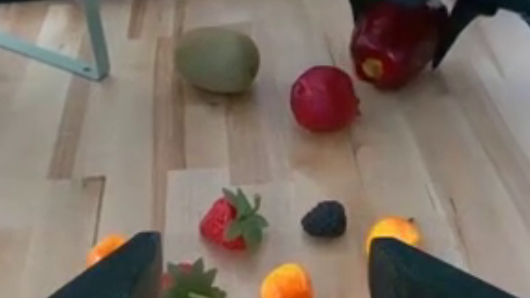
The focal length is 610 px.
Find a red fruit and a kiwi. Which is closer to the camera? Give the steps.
Red fruit: at (324, 102), depth ≈ 42.4 cm
Kiwi: at (216, 51), depth ≈ 46.8 cm
Depths: 42.4 < 46.8
Answer: red fruit
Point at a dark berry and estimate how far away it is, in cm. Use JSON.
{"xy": [324, 223], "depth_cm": 36.4}
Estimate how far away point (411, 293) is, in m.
0.088
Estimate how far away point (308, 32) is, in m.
0.554
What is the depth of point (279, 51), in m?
0.534
